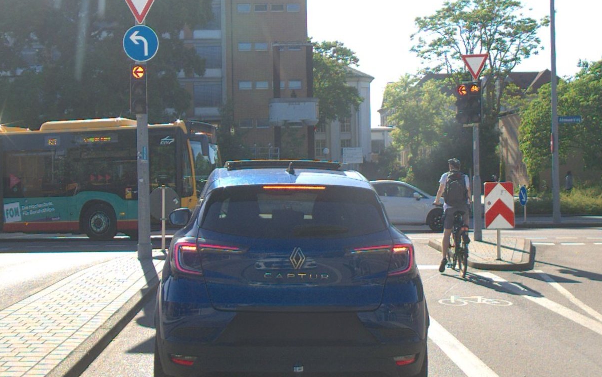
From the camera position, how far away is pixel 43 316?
8047 millimetres

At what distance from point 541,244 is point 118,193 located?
10503mm

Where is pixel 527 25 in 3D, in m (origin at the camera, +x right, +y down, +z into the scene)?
(19.28, -13.19, 68.98)

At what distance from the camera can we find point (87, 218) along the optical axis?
21.0 metres

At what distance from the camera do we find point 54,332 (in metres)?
7.30

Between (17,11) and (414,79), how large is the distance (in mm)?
34222

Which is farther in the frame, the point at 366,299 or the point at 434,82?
the point at 434,82

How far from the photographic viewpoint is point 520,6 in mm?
69735

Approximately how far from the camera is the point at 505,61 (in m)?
66.1

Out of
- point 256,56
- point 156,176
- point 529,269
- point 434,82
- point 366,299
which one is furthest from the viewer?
point 256,56

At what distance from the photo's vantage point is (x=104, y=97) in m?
52.6

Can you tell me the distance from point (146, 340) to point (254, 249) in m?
3.00

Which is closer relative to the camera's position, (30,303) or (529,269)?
(30,303)

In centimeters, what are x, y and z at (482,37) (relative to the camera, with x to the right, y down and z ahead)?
(1585, -1253, 7065)

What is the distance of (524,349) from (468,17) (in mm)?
61575

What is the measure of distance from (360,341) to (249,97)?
7521 cm

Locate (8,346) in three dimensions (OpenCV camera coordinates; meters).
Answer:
(-2.41, 1.24, 6.66)

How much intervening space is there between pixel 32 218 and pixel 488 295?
14.5 meters

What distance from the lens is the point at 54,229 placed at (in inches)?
836

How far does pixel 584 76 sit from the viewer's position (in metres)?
45.9

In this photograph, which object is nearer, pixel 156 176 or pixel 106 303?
pixel 106 303

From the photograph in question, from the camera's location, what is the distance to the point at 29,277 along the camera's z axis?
12422mm

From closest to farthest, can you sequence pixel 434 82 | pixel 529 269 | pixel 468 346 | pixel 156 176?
1. pixel 468 346
2. pixel 529 269
3. pixel 156 176
4. pixel 434 82
